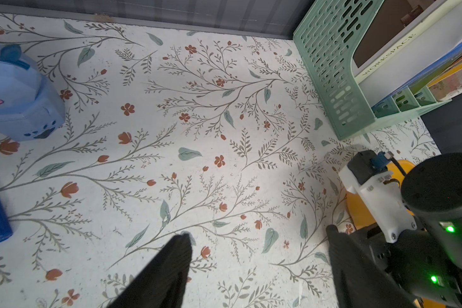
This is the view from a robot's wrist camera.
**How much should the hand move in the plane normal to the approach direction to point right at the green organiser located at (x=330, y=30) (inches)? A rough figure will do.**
right by 5 inches, then up by 2 inches

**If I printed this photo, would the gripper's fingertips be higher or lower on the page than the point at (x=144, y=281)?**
higher

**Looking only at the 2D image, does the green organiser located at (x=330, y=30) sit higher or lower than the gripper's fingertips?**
higher

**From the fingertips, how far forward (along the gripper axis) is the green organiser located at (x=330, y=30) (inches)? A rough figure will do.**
approximately 15 inches

